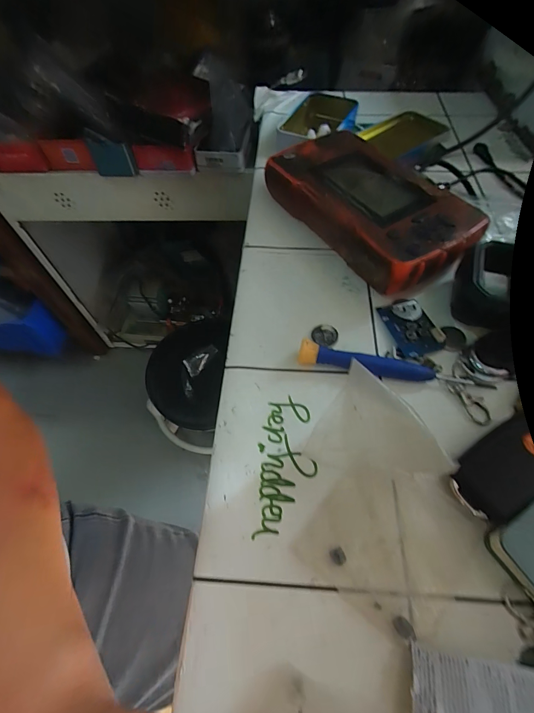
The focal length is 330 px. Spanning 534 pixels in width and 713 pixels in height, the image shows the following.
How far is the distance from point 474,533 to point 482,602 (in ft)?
0.095

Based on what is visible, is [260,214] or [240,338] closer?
[240,338]

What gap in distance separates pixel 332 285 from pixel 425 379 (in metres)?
0.099

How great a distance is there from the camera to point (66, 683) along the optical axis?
109 mm

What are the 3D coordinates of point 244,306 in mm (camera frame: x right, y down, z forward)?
(-17, -37, 252)

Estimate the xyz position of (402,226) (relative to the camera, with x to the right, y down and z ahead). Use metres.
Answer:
(0.098, -0.094, 0.242)

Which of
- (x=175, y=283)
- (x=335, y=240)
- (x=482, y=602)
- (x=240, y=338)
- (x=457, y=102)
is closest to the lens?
(x=482, y=602)

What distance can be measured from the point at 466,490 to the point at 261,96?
1.602ft

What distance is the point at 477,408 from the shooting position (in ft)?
0.670

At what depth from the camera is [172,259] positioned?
1.001 meters

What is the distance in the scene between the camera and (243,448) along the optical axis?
0.197 m

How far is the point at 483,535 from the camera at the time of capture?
17.1 centimetres

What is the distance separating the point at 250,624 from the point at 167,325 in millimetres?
937

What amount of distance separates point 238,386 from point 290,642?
13.2 cm

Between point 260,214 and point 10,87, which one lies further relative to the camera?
point 10,87

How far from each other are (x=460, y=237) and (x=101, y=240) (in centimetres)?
90.5

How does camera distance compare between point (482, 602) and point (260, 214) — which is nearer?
point (482, 602)

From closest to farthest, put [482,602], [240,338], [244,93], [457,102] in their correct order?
[482,602] < [240,338] < [457,102] < [244,93]

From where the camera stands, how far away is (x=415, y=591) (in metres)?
0.160

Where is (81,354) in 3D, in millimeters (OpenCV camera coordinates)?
(-605, -6, 1094)

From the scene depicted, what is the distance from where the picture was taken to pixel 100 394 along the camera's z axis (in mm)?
975

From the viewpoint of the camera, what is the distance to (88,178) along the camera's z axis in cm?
60.3

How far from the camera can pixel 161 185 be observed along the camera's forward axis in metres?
0.605
